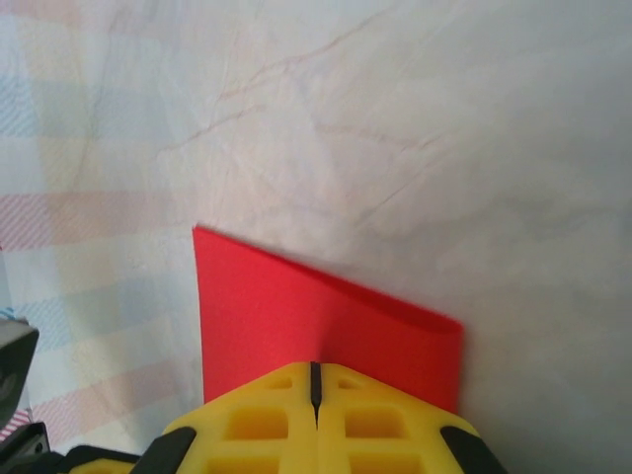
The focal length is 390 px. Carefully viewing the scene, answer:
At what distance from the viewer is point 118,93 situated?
161 millimetres

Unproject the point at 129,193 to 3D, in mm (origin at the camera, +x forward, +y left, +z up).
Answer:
(168, 79, 20)

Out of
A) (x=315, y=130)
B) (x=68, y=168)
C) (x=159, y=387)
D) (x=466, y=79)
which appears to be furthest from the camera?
(x=68, y=168)

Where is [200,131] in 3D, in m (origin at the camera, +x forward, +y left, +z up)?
(0.119, 0.034, 0.033)

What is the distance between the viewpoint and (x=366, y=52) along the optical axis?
0.240 ft

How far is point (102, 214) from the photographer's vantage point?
0.660 feet

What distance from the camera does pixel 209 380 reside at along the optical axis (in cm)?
14.0

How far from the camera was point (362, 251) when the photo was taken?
81mm

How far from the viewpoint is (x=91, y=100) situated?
0.19 metres

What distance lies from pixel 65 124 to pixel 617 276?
26.2 centimetres

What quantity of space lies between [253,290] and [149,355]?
102 millimetres

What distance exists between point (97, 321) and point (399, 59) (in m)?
0.24

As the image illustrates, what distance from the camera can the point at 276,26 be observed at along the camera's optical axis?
89 mm

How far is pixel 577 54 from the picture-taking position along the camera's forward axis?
0.05 metres

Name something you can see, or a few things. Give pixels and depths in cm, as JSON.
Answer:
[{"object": "paper", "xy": [267, 306], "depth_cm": 10.6}]

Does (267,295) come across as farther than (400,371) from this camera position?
Yes

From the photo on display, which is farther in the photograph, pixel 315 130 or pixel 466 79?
pixel 315 130

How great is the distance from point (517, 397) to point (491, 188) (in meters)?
0.03
